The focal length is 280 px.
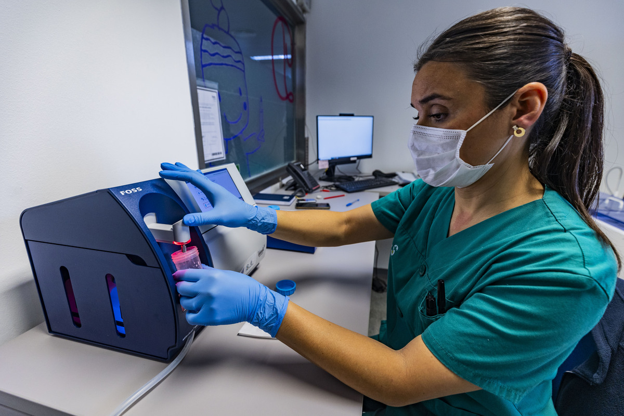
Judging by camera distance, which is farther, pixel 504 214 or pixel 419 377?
pixel 504 214

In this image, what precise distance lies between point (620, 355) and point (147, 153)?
4.39ft

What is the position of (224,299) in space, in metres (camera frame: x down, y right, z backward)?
(0.18, -0.17, -0.55)

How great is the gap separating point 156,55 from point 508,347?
1195 mm

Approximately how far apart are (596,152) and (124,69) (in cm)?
123

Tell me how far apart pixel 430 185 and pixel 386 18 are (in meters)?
2.02

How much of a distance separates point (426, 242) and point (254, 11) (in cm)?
176

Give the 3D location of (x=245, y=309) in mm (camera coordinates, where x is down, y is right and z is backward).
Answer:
(204, -134, -567)

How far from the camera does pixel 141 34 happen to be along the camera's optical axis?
855 mm

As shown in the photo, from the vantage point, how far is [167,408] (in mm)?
491

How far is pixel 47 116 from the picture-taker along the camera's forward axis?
2.10 ft

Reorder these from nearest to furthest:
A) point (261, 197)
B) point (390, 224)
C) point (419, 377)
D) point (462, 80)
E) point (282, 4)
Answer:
1. point (419, 377)
2. point (462, 80)
3. point (390, 224)
4. point (261, 197)
5. point (282, 4)

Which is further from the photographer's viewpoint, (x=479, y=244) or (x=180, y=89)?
(x=180, y=89)

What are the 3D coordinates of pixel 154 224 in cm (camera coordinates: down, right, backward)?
(3, -32, -57)

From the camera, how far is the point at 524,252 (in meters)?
0.52

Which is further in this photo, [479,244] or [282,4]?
[282,4]

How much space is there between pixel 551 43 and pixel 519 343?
592 mm

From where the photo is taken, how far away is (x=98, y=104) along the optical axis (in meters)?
0.74

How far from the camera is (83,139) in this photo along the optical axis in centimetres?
72

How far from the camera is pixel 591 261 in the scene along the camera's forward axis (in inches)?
18.7

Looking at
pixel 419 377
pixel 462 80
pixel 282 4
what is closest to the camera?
pixel 419 377

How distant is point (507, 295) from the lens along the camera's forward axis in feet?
1.60

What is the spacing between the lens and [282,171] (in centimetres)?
225
